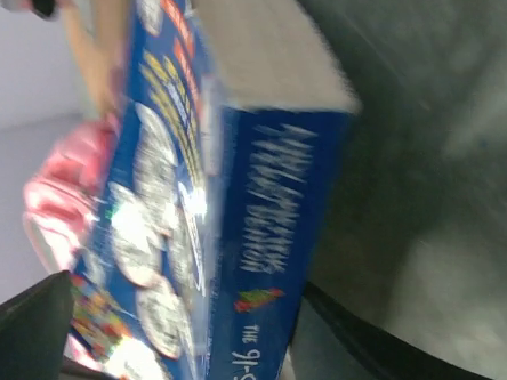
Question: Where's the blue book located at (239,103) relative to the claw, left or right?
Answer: Looks like right.

